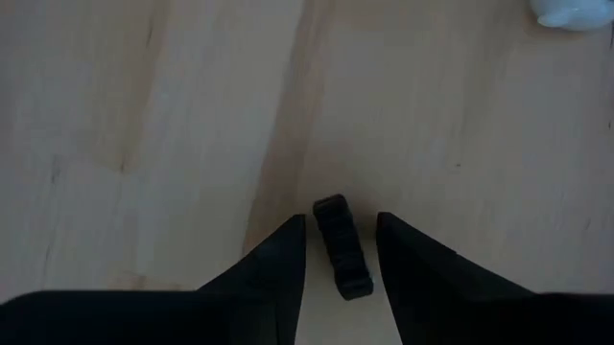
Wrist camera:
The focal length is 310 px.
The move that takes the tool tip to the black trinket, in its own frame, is 0.0 centimetres to the right, 0.3 centimetres down and 0.9 centimetres back.
